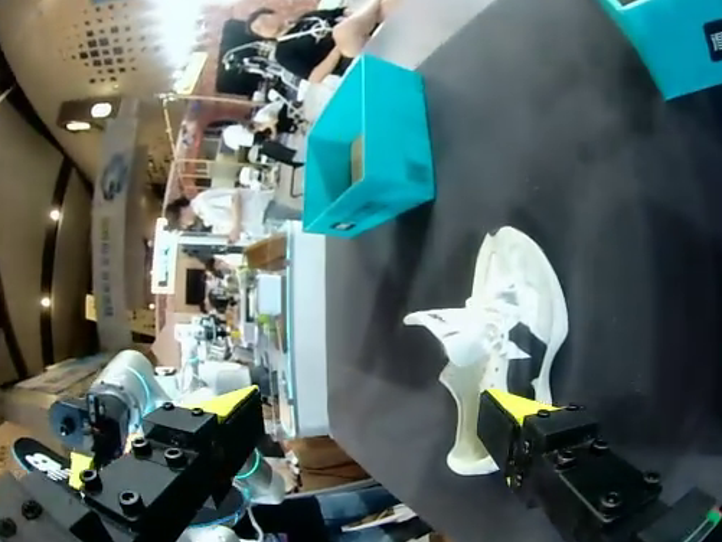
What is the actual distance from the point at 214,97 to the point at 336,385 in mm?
6225

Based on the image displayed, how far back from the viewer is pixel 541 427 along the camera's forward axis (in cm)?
6.2

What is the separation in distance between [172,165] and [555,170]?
7.030m

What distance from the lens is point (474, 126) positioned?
42.1 cm

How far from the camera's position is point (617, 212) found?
22.7 cm

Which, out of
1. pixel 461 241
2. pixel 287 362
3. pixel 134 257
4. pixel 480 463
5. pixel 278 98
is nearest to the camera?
pixel 480 463

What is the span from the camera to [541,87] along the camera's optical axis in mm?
300

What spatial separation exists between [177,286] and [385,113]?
6301 millimetres

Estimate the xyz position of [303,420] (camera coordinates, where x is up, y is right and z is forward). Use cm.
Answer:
(-74.6, -29.5, 137.5)

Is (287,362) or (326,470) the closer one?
(287,362)

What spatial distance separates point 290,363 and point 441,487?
42.69 inches

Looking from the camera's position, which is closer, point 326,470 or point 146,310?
point 326,470

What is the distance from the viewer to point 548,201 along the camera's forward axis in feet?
1.019

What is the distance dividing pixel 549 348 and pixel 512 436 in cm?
25.8

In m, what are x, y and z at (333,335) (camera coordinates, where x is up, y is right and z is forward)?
(-0.201, -0.087, 0.938)

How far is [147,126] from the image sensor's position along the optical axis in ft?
15.748

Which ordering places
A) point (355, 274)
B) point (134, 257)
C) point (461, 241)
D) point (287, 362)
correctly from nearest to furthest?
point (461, 241)
point (355, 274)
point (287, 362)
point (134, 257)

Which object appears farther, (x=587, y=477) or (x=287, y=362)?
(x=287, y=362)

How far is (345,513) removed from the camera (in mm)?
1010

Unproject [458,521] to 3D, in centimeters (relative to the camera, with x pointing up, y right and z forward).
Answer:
(-43.5, 16.8, 37.4)

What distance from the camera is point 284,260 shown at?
1541 millimetres

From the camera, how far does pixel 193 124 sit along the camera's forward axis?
16.877 ft

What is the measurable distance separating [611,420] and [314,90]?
413.7 cm
